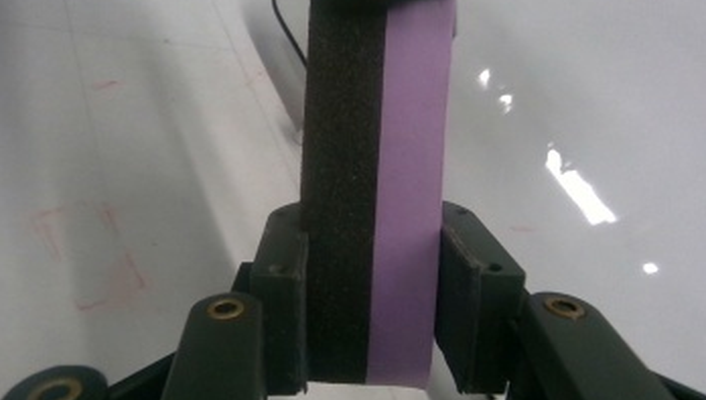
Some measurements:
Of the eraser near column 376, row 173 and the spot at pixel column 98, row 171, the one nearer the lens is the eraser near column 376, row 173.
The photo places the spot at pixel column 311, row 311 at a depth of 8.9 cm.
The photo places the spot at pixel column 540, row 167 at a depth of 20.0 cm.
